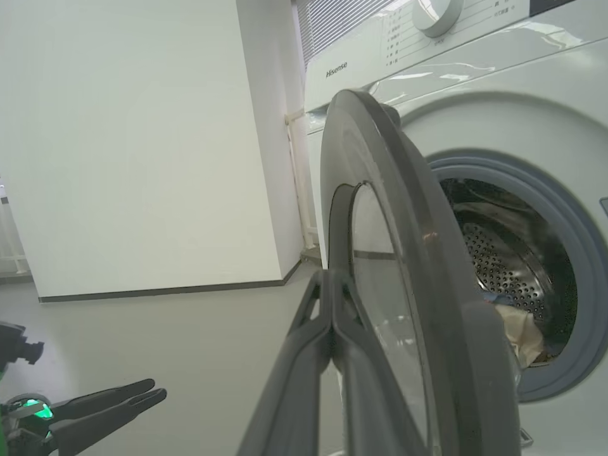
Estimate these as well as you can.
Give me the depth of the spot at (202,62). Use m. Answer in JSON. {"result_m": 1.6}
What is the distance between the camera and the spot at (263,311)? Use m. Answer in JSON. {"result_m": 1.4}
Answer this for the image: the spot at (94,42) closer to the camera than the spot at (419,72)? Answer in JSON. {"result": false}
